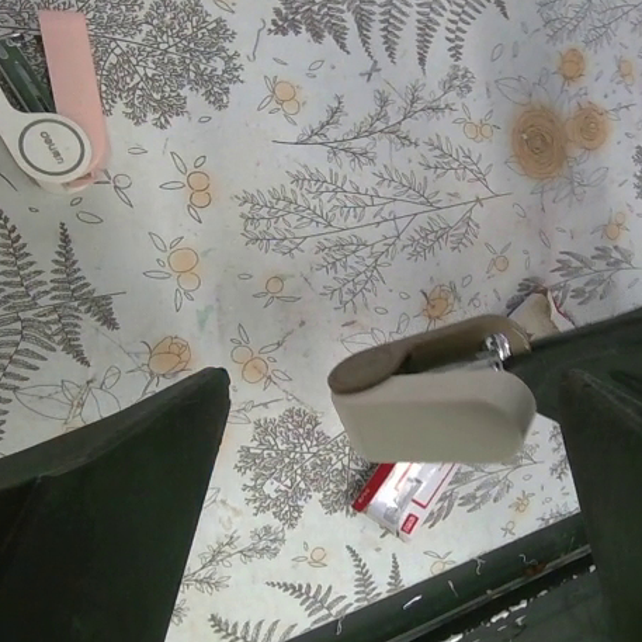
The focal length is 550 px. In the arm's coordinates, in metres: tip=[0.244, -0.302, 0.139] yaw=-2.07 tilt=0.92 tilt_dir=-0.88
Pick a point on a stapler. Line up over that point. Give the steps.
Stapler: at (58, 145)
Where the gripper would land: (356, 369)
Gap right in the image ≈ -0.088 m
Gap up in the image ≈ 0.080 m
Image right, in the arm's axes = (cos(yaw), sin(yaw)) = (cos(-2.07), sin(-2.07)) = (-0.479, -0.878)
Image up, in the arm's axes = (-sin(yaw), cos(yaw)) = (0.878, -0.479)
Move = gap right · image right + gap up · image up = -0.088 · (-0.479, -0.878) + 0.080 · (0.878, -0.479) = (0.112, 0.039) m
New position = tip + move = (0.244, -0.302) + (0.112, 0.039) = (0.356, -0.263) m
Length of the move = √(0.112² + 0.039²) = 0.119 m
Lined up to begin with (within 0.02 m)? 0.119 ≥ 0.02, so no
